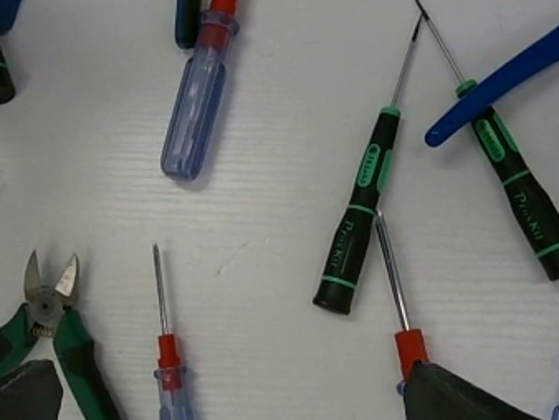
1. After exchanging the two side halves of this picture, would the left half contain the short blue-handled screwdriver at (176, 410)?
No.
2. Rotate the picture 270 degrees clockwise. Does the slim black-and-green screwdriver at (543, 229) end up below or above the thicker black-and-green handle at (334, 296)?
Above.
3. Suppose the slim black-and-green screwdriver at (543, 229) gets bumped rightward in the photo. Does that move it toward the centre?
No.
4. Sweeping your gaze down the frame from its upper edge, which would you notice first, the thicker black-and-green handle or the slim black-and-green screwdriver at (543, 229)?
The slim black-and-green screwdriver.
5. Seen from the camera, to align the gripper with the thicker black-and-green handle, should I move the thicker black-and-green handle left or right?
Left.
